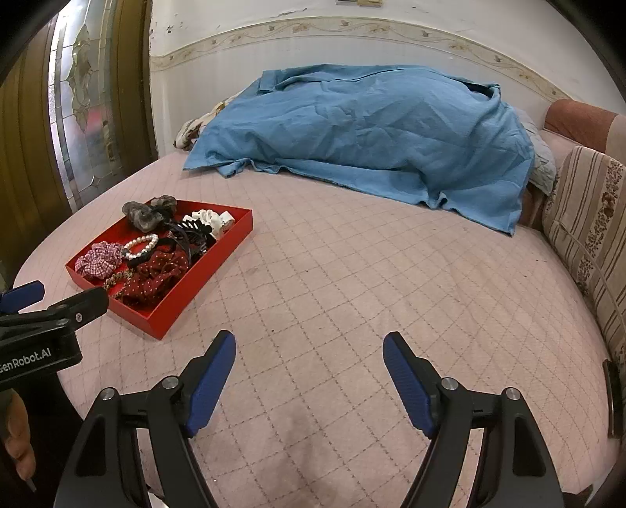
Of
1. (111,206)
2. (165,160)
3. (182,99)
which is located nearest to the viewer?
(111,206)

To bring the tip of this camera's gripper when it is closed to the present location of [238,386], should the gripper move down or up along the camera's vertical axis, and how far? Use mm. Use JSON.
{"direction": "down", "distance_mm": 64}

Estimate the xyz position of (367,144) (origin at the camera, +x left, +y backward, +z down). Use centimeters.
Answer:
(-14.1, -51.1, -30.0)

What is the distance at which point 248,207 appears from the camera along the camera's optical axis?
17.23 inches

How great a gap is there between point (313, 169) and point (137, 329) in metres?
0.524

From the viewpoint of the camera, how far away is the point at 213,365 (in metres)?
0.082

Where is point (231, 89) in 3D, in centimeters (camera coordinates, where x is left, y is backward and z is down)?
(34.3, -80.6, -79.9)

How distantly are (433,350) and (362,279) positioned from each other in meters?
0.127

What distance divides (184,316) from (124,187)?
2.086ft

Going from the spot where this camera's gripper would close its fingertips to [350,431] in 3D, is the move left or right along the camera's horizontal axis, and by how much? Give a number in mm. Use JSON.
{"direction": "right", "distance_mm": 32}

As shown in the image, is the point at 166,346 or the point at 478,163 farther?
the point at 478,163

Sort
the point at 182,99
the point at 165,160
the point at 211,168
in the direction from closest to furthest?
1. the point at 211,168
2. the point at 165,160
3. the point at 182,99

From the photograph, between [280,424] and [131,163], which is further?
[131,163]

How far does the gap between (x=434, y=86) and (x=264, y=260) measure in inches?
24.77

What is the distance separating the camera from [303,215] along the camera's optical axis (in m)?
0.422

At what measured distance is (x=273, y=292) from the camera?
0.277 m

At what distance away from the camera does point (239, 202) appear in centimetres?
45.5

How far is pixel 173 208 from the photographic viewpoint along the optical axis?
1.163 feet

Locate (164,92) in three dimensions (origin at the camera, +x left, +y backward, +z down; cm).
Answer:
(77.9, -85.2, -95.8)

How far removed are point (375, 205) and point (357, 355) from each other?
0.341 m

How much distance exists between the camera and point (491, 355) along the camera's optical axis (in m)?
0.205

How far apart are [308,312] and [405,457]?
177 millimetres

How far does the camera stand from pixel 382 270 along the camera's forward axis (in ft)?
1.045

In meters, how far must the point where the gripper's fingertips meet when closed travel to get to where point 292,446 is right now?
0.100

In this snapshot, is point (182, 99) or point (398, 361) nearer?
point (398, 361)

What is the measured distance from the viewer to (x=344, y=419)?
0.543ft

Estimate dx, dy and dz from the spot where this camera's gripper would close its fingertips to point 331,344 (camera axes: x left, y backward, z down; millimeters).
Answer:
(-21, -96, 37)
